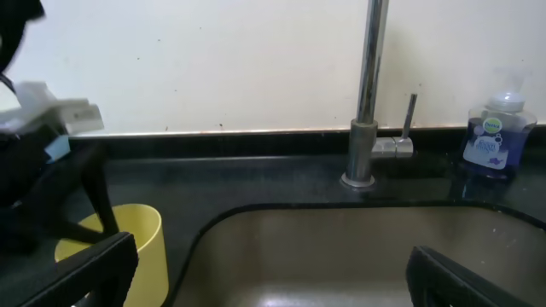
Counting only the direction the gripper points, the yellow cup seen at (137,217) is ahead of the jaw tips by 12.9 centimetres.
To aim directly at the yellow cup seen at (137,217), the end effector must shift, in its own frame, down.
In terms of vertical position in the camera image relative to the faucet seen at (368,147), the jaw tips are further down.
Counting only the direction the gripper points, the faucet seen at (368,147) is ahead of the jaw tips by 27.8 centimetres.
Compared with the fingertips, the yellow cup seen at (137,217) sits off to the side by 12.7 centimetres to the left.
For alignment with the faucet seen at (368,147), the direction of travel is right.
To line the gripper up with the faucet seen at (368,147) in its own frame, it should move 12.9 centimetres to the right and 9.7 centimetres down.
